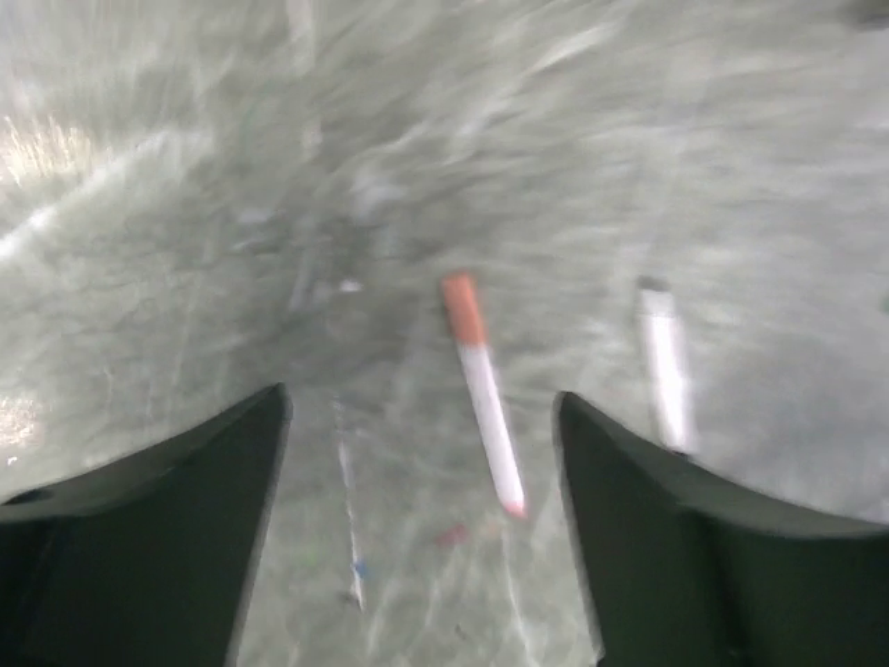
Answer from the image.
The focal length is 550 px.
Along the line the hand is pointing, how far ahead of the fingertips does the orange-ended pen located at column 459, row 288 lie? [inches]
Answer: 3.3
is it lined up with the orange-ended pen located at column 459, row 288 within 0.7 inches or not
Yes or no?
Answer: No.
